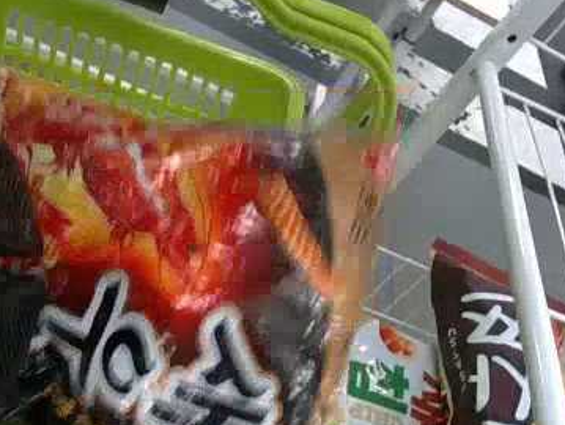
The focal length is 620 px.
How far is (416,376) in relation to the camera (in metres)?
0.483

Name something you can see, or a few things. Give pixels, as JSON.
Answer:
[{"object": "spicy shrimp crackers", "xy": [199, 309]}]

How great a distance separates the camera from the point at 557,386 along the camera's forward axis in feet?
0.740

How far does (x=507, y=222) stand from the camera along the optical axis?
0.288 m

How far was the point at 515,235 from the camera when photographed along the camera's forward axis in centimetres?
28.0

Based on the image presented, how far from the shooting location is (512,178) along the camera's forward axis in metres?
0.308

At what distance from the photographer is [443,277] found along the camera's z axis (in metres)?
0.509
